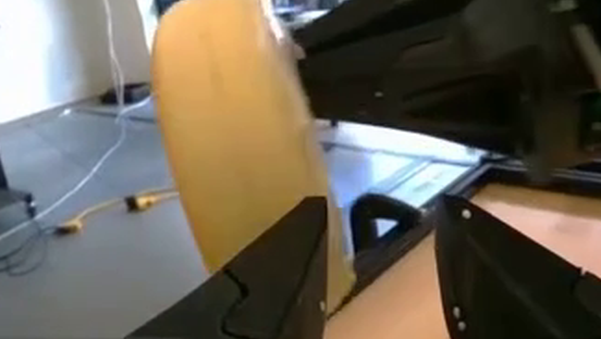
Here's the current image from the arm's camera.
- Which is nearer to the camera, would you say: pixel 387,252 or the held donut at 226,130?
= held donut at 226,130
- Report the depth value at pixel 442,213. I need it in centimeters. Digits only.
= 9.9
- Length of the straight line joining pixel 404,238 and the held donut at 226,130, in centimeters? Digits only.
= 47.3
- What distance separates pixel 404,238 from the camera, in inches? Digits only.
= 22.7
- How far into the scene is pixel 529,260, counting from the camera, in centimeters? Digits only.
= 7.6
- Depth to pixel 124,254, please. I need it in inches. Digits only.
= 105.7
